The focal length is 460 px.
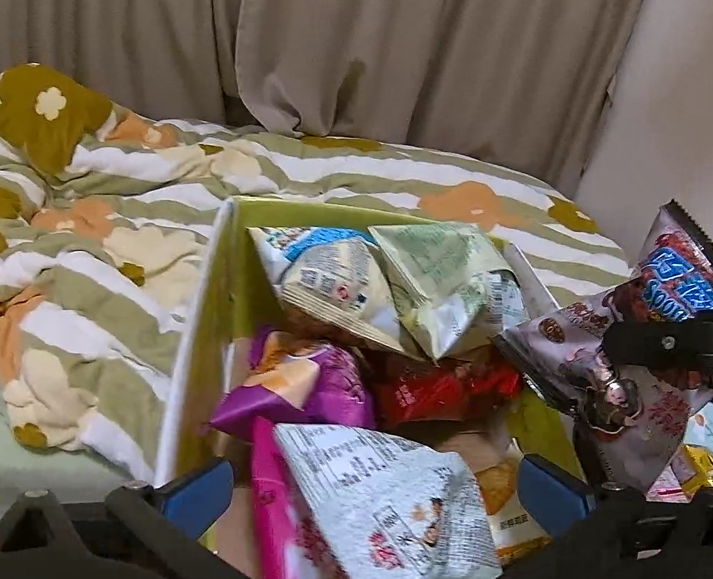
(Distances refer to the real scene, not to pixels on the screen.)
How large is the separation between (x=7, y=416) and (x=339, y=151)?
3.167ft

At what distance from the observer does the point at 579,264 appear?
101.4 centimetres

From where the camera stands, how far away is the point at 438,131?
4.786ft

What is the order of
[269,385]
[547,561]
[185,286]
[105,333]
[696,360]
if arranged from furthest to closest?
1. [185,286]
2. [105,333]
3. [269,385]
4. [696,360]
5. [547,561]

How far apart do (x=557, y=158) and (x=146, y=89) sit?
1.40m

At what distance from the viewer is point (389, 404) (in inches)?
11.54

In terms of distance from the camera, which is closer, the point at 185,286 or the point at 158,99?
the point at 185,286

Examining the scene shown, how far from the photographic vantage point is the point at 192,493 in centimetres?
10.7

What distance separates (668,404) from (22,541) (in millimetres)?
208

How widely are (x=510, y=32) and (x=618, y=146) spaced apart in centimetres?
52.2

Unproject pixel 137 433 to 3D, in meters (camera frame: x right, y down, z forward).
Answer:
(-0.262, 0.162, 0.477)

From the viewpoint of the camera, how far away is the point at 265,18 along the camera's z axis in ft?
3.44

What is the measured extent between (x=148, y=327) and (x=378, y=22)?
1.02m

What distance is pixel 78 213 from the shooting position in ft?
2.64

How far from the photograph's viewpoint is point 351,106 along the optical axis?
50.79 inches

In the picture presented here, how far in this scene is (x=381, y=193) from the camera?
1.06 meters

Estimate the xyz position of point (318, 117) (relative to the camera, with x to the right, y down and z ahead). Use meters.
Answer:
(-0.115, -0.512, 1.286)

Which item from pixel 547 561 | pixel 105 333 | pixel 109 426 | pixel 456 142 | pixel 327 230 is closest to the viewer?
pixel 547 561

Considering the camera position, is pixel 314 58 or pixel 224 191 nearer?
pixel 224 191

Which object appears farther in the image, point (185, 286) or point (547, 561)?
point (185, 286)

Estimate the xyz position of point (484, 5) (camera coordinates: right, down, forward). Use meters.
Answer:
(0.375, -0.895, 1.175)

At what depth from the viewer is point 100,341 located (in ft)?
1.74

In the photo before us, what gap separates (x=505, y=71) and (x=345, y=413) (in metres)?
1.39
